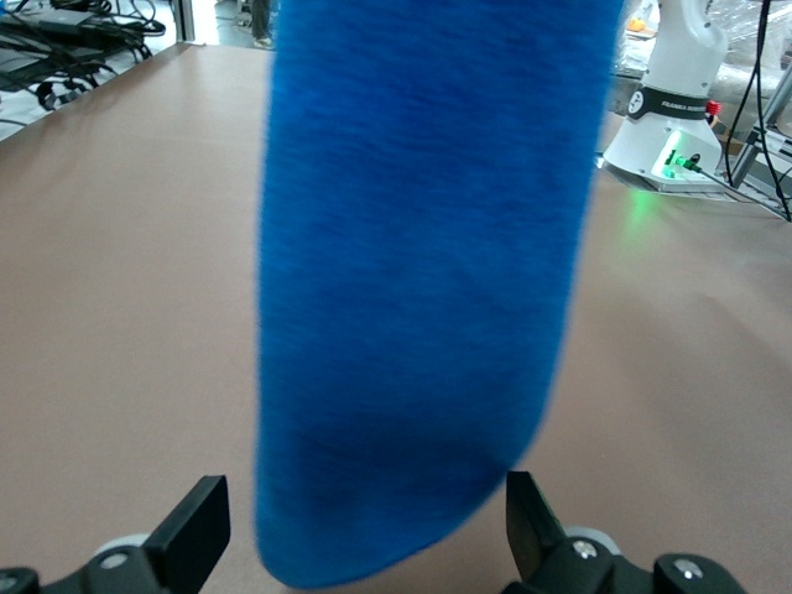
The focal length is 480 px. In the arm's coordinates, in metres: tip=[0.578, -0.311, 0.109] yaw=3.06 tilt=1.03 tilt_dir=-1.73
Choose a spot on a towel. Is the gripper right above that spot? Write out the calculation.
Towel: pixel (421, 285)
Spot straight below the gripper: (369, 483)
Error right in the picture ~ 0.007 m
Error up in the picture ~ 0.005 m
Picture right, in the arm's axes = (cos(yaw), sin(yaw)) = (cos(3.06), sin(3.06)) = (-0.997, 0.082)
Picture up, in the arm's axes = (-sin(yaw), cos(yaw)) = (-0.082, -0.997)
Move = error right * picture right + error up * picture up = 0.007 * (-0.997, 0.082) + 0.005 * (-0.082, -0.997) = (-0.007, -0.004) m
Goal = tip + move = (0.578, -0.311) + (-0.007, -0.004) = (0.571, -0.315) m
Distance to move = sqrt((-0.007)**2 + (-0.004)**2) = 0.008 m
Lined up (within 0.02 m)? 0.008 < 0.02, so yes
